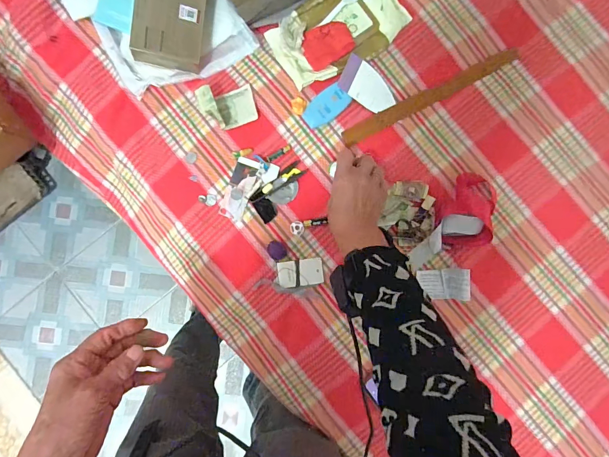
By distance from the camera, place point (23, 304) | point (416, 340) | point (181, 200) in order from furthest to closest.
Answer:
point (23, 304)
point (181, 200)
point (416, 340)

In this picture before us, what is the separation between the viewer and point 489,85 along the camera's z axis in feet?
1.99

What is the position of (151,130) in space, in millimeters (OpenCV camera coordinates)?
(-251, -161, 573)

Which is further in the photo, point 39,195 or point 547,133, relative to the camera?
point 39,195

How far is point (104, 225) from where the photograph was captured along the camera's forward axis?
1219 millimetres

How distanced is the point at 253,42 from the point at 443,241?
45.2cm

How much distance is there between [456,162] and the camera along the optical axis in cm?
59.5

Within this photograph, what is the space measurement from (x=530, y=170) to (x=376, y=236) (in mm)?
335

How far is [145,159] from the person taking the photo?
0.57 metres

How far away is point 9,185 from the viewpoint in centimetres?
119.4

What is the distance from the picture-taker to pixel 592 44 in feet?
2.04

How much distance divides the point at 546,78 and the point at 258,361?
0.70 meters

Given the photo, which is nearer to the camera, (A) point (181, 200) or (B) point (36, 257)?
(A) point (181, 200)

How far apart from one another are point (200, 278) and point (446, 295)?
0.41m

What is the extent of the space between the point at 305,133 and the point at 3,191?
120.4cm

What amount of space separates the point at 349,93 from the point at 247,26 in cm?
20.3

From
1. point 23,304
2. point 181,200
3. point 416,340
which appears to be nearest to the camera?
point 416,340

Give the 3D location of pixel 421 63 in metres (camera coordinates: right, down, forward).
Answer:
(0.197, -0.279, 0.603)

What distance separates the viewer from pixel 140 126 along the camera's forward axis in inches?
22.58

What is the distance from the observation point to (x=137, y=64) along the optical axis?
57.8cm

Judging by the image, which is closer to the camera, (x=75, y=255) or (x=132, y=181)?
(x=132, y=181)

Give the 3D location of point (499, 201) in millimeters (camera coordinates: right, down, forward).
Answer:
(327, -45, 600)

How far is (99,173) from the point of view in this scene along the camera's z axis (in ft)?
2.00
